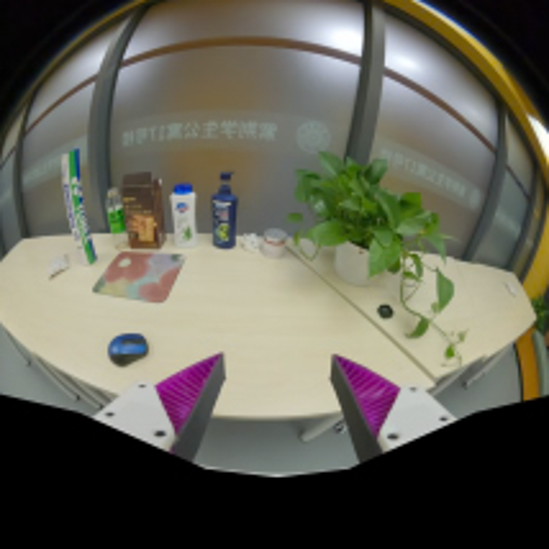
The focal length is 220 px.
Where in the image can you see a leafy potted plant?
(368, 214)

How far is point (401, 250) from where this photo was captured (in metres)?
0.420

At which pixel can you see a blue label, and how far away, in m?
(224, 214), 0.627 m

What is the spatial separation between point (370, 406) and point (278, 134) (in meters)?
0.790

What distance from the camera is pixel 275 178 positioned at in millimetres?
761

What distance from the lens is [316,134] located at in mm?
665

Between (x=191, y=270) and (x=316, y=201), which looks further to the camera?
(x=191, y=270)

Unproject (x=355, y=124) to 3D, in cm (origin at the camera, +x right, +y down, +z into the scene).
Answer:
(28.0, -52.4, 61.5)

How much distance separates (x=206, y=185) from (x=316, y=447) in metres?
1.251

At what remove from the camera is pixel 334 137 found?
2.198 ft

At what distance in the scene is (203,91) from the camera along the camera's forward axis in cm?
53.2

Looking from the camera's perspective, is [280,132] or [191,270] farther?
[280,132]

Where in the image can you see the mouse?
[132, 347]

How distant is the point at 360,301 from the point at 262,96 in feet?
2.371

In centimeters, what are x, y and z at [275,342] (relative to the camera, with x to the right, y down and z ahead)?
(0.2, 14.0, 44.9)

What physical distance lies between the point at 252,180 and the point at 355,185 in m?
0.436

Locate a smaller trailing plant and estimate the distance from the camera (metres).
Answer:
[422, 296], 0.636 metres

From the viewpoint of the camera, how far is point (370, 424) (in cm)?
7.5

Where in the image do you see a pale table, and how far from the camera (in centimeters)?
[260,309], 51.9 centimeters

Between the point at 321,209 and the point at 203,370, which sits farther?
the point at 321,209

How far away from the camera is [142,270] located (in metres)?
0.564

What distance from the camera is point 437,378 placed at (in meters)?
0.392
